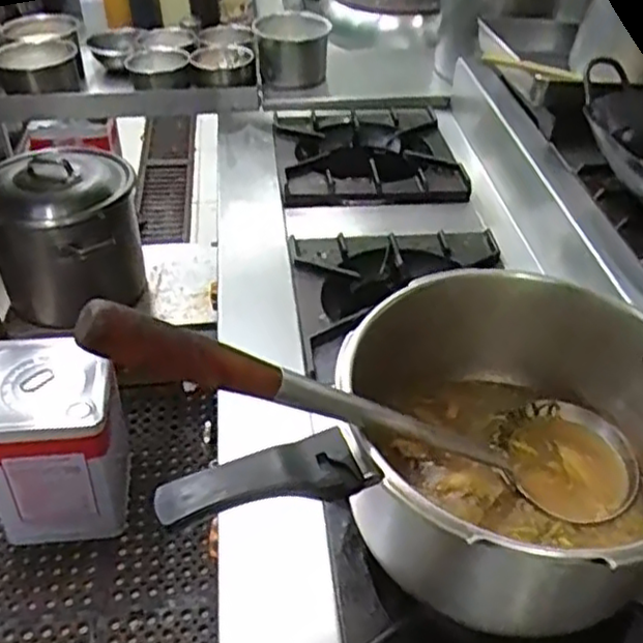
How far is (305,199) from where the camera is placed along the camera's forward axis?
113.1 centimetres

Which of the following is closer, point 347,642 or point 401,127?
point 347,642

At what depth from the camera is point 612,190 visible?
951mm

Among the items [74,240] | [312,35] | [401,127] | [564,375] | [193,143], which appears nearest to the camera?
[564,375]

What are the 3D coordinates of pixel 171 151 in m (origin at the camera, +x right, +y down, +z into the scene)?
(-0.534, -0.604, 2.530)

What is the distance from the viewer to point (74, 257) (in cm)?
164.0

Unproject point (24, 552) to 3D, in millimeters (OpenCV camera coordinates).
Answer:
(-607, 472, 1455)

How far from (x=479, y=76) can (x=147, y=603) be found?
1.159 meters

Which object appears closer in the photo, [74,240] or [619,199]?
[619,199]

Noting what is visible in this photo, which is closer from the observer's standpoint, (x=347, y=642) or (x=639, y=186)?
(x=347, y=642)

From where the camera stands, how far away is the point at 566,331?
66.1cm

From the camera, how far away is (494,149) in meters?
1.194

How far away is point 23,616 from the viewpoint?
4.443 ft

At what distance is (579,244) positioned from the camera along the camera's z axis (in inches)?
38.09

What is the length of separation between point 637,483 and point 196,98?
102.4 cm

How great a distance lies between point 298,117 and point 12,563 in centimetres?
104.8

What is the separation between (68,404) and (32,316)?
2.090 ft

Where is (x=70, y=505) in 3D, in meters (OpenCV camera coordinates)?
(-0.490, 0.361, 1.392)

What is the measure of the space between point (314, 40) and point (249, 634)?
1087 mm

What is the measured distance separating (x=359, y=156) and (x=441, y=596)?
0.873 metres

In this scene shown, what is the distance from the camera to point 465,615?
1.896ft

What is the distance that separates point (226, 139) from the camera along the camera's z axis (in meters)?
1.321

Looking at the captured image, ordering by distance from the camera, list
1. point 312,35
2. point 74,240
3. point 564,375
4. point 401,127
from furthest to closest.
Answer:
1. point 74,240
2. point 312,35
3. point 401,127
4. point 564,375
